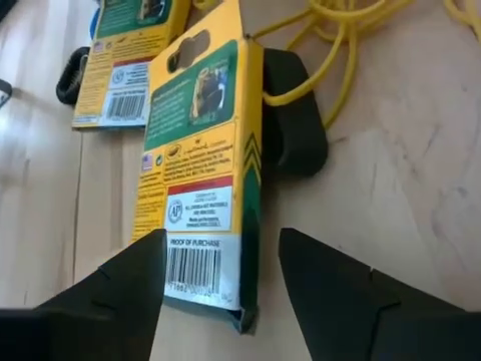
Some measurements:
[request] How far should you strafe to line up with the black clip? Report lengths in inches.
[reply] 1.0 to the right
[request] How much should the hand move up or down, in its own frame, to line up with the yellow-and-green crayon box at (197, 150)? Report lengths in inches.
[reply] 1.0 up
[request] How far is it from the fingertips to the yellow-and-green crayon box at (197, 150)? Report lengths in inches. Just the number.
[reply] 1.5
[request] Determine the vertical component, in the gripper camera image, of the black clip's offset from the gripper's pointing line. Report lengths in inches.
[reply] 1.5 up
